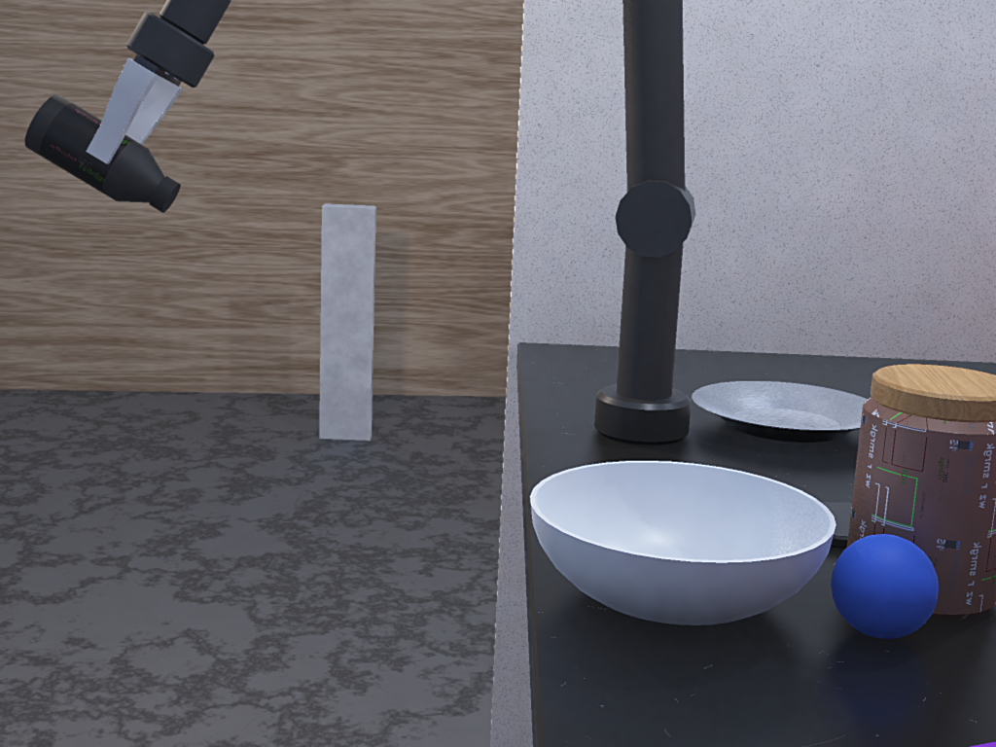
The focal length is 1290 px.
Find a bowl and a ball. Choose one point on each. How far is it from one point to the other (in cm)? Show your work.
Bowl: pixel (680, 528), depth ≈ 81.0 cm
Ball: pixel (884, 586), depth ≈ 68.0 cm
Gap in the image plane ≈ 9.1 cm
Depth gap = 81.0 - 68.0 = 13.0 cm
Straight-line distance = sqrt(gap in the image plane^2 + depth gap^2) = sqrt(9.1^2 + 13.0^2) = 15.9 cm
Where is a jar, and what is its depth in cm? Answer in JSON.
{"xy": [933, 477], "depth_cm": 71.4}
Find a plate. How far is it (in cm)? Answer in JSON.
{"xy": [783, 409], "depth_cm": 117.7}
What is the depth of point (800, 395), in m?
1.193
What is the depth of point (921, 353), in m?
1.440
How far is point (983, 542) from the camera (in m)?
0.723
